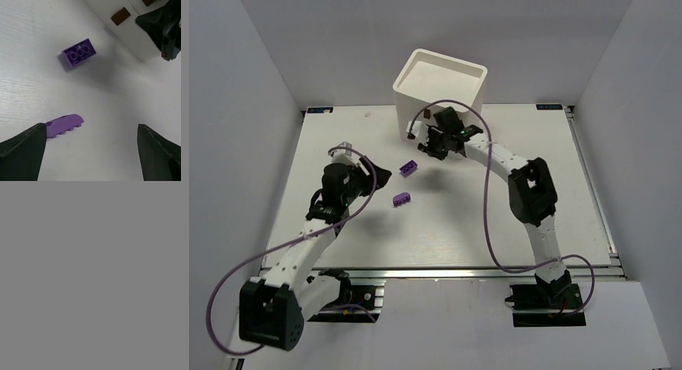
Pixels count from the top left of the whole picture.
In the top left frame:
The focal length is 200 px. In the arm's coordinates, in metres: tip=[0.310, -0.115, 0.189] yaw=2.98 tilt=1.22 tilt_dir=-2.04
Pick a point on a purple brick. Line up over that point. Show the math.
Purple brick: at (78, 53)
Going straight down, the gripper lands at: (17, 138)
Gap right in the image ~ 0.087 m
Gap up in the image ~ 0.153 m
Image right, in the arm's axes = (cos(yaw), sin(yaw)) = (cos(2.98), sin(2.98)) = (-0.987, 0.161)
Image up, in the arm's axes = (-sin(yaw), cos(yaw)) = (-0.161, -0.987)
Move = gap right * image right + gap up * image up = 0.087 * (-0.987, 0.161) + 0.153 * (-0.161, -0.987) = (-0.111, -0.137) m
Goal = tip + move = (0.310, -0.115) + (-0.111, -0.137) = (0.199, -0.252) m
Distance to move = sqrt((-0.111)**2 + (-0.137)**2) = 0.176 m
Lined up to begin with (within 0.02 m)? 0.176 >= 0.02, so no
